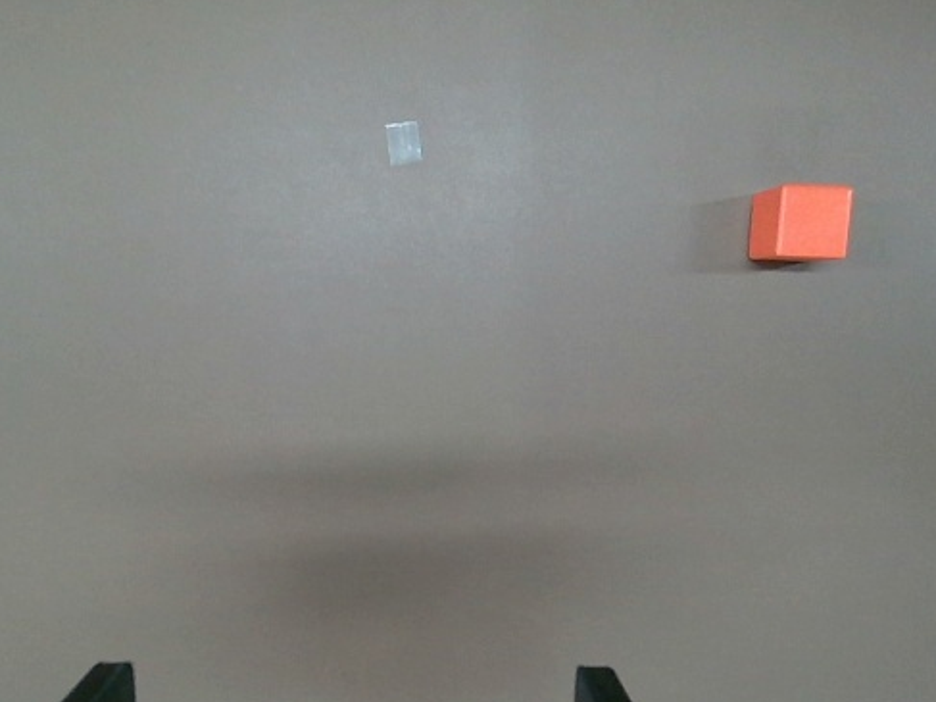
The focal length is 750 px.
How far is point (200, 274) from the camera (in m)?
0.574
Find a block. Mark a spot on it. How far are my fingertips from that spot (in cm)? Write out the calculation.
Where the fingertips would meet: pixel (358, 680), depth ≈ 16.4 cm
Block: pixel (798, 218), depth ≈ 52.1 cm
Forward = object depth - fingertip depth = 52.1 - 16.4 = 35.7 cm
Right of the fingertips ≈ 28.7 cm
Down from the fingertips ≈ -18.9 cm
Straight-line distance = √(forward² + right² + down²) = √(35.7² + 28.7² + (-18.9)²) = 49.6 cm
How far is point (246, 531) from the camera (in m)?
0.601
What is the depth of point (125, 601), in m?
0.611
